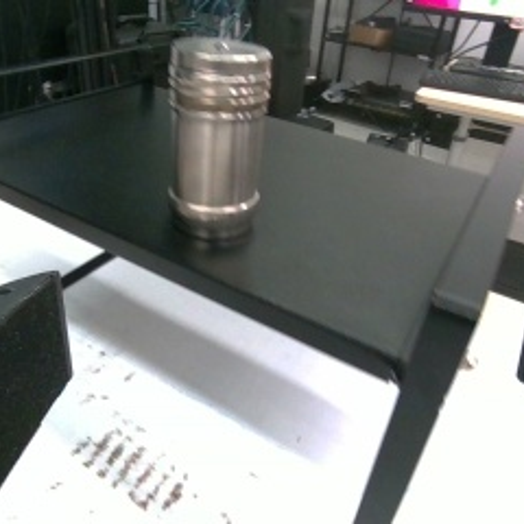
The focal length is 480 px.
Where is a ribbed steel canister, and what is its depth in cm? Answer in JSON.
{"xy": [219, 68], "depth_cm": 17.7}
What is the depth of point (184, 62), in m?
0.180
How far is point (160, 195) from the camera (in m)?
0.252
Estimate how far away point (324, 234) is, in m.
0.230
